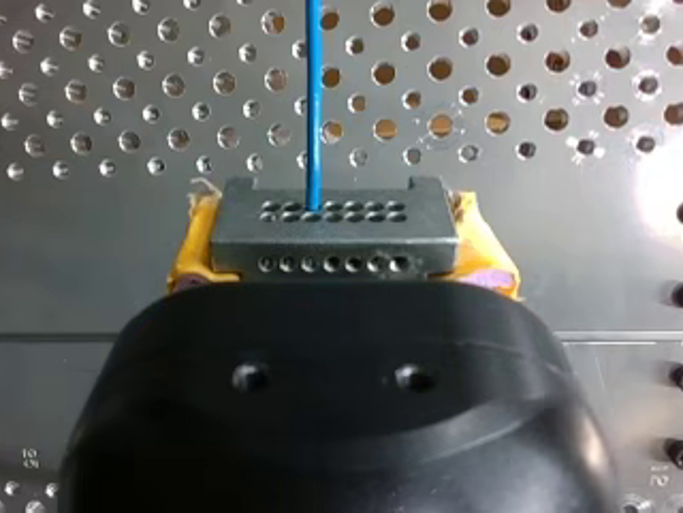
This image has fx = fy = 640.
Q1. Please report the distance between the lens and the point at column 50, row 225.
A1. 10.1 in.

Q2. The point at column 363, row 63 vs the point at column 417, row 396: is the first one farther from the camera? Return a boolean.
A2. True

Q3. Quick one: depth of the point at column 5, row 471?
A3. 10.9 in.

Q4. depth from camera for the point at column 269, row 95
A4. 9.4 in.

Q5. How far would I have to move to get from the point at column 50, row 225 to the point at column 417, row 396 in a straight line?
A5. 9.0 in.

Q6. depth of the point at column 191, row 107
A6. 9.6 in.

